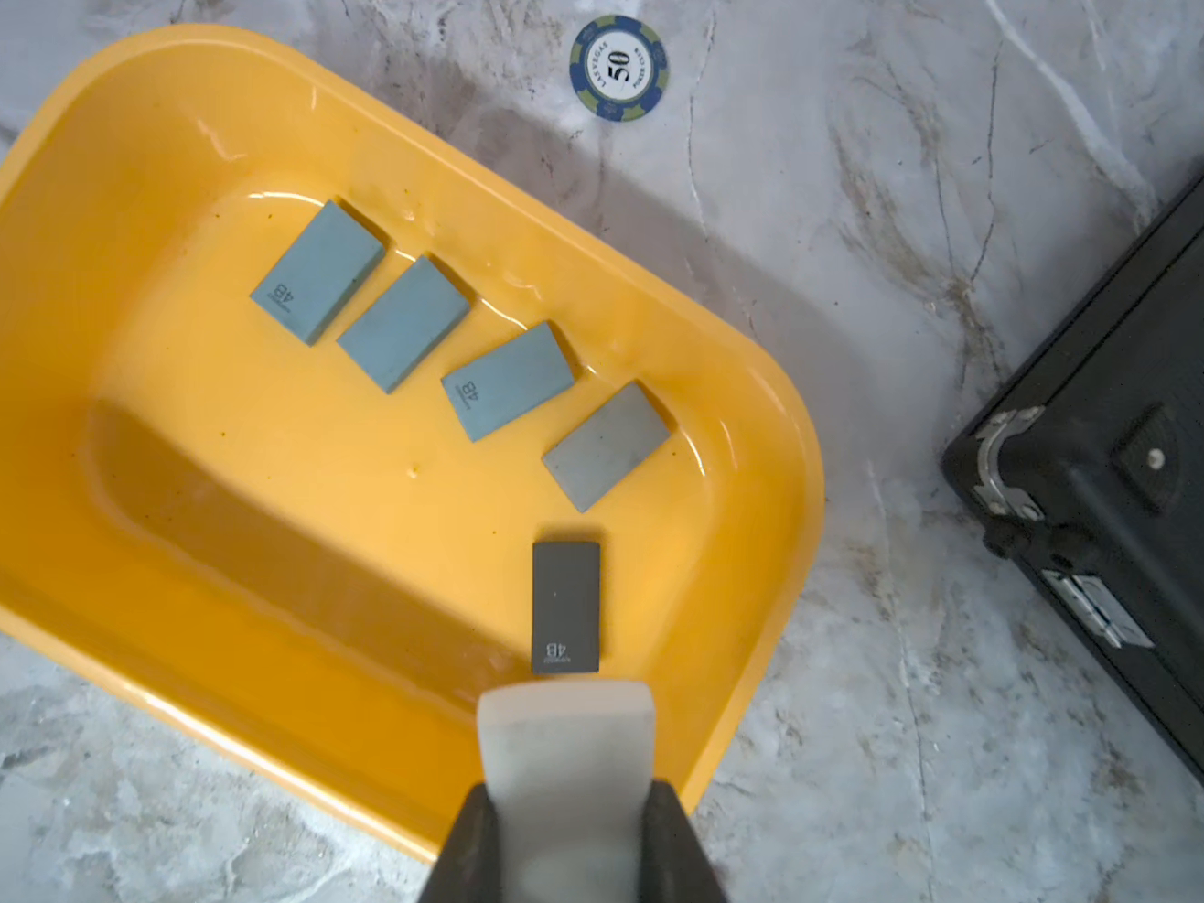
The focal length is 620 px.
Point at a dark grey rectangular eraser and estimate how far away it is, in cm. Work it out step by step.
Position in the image: (569, 562)
Edge pixels: (533, 607), (600, 608)
Apparent size = sqrt((600 - 533)**2 + (608 - 607)**2) = 67 px
Physical size ~ 2.5 cm
Distance = focal length * physical size / apparent size = 620 * 2.5 / 67 = 23.1 cm
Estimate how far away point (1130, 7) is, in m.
0.275
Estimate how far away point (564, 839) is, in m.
0.086
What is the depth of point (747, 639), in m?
0.186
